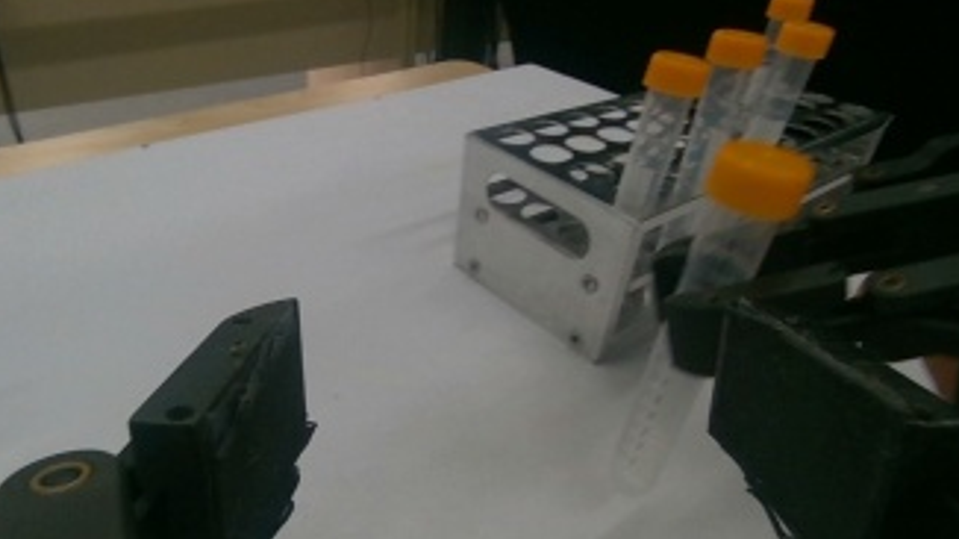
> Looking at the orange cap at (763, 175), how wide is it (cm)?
2.0
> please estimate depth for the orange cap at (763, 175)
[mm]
135
